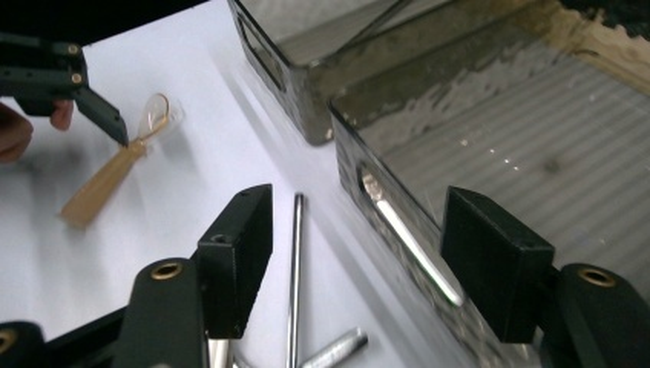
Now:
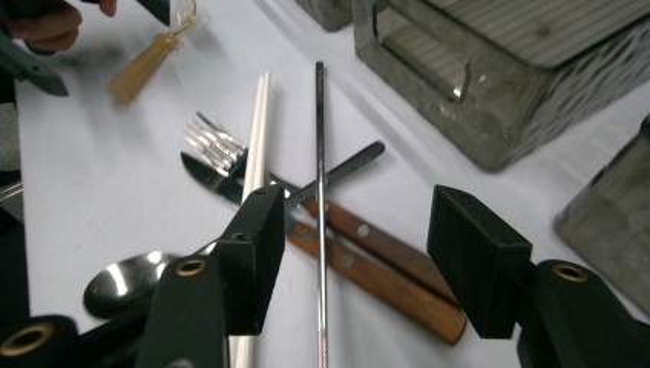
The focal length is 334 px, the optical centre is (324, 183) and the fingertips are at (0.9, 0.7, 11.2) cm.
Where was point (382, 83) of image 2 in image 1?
[368, 226]
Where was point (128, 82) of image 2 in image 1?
[84, 207]
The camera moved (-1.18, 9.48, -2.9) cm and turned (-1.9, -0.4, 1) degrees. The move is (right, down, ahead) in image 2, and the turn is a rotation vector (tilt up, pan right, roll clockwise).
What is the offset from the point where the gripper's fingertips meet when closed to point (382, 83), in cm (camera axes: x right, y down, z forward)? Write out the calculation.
Same point in image 1: (368, 226)
Lens distortion: small
Without the rotation = (368, 226) rotated by (1.9, 0.4, -1) degrees = (371, 214)
Shift in y = 214 - 83 = 131 px
Pixels from centre = 214 - 183 = 31 px
Depth = (focal length * move down - pixels from centre * move ahead) / shift = (334 * 9.48 - 31 * (-2.9)) / 131 = (3166.32 - (-89.9)) / 131 = 3256.22 / 131 = 24.9 cm
Right of the camera = (x - centre x) * depth / focal length = (382 - 324) * 24.9 / 334 = 4.3 cm
Down from the camera = (y - centre y) * depth / focal length = (83 - 183) * 24.9 / 334 = -7.5 cm
From the fingertips = (right, down, depth) - fingertips = (4.3, -7.5, 24.9) - (0.9, 0.7, 11.2) = (3.4, -8.2, 13.7) cm
Is that point where the fingertips would close? no
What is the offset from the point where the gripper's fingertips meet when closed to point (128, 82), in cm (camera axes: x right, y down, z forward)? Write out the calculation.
Same point in image 1: (84, 207)
Lens distortion: small
Without the rotation = (84, 207) rotated by (1.9, 0.4, -1) degrees = (88, 200)
Shift in y = 200 - 82 = 118 px
Pixels from centre = 200 - 183 = 17 px
Depth = (focal length * move down - pixels from centre * move ahead) / shift = (334 * 9.48 - 17 * (-2.9)) / 118 = (3166.32 - (-49.3)) / 118 = 3215.62 / 118 = 27.3 cm
Right of the camera ≈ -16.2 cm
Down from the camera ≈ -8.4 cm
From the fingertips = (right, down, depth) - fingertips = (-16.2, -8.4, 27.3) - (0.9, 0.7, 11.2) = (-17.1, -9.1, 16.1) cm
Is that point where the fingertips would close? no
